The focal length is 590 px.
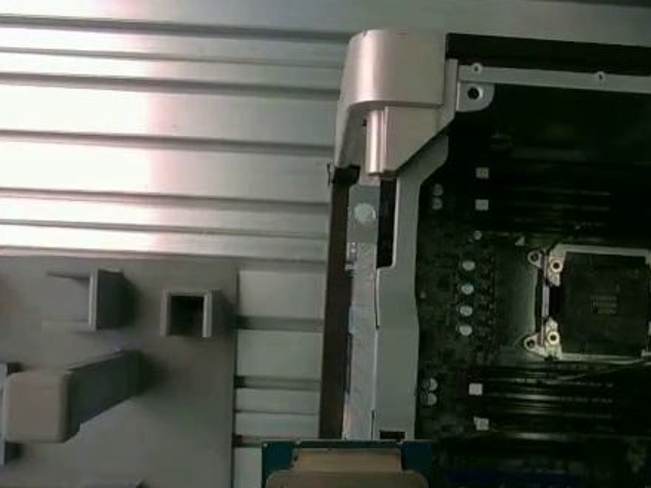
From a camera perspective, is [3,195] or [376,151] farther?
[3,195]

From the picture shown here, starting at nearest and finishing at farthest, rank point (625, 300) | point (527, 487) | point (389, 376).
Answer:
point (389, 376) → point (527, 487) → point (625, 300)

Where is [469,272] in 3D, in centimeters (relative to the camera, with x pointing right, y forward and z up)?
(9.3, 38.0, -1.9)

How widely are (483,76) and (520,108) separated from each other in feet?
0.138

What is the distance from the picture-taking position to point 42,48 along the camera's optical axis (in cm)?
40.9

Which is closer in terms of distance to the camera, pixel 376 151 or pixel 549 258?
pixel 376 151

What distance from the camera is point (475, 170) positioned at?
1.228 ft

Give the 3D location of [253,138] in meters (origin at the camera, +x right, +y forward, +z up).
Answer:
(-0.049, 0.407, 0.072)

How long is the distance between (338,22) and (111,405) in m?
0.293

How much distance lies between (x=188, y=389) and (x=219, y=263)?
0.282ft

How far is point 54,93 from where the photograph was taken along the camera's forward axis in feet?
1.330

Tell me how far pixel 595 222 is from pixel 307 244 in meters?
0.189

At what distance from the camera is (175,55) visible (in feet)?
1.350

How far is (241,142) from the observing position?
0.407 m

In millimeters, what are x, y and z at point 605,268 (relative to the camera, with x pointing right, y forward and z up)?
(181, 382, -16)

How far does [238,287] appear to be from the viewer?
396 millimetres

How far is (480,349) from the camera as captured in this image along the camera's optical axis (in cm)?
37.6

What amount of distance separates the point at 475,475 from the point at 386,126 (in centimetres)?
24.1

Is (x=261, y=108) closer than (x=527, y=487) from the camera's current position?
No

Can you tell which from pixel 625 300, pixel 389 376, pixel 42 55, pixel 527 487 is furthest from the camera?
pixel 42 55

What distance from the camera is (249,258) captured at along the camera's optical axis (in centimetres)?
39.9

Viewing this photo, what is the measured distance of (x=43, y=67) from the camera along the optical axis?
0.407m

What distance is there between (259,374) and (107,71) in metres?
0.233
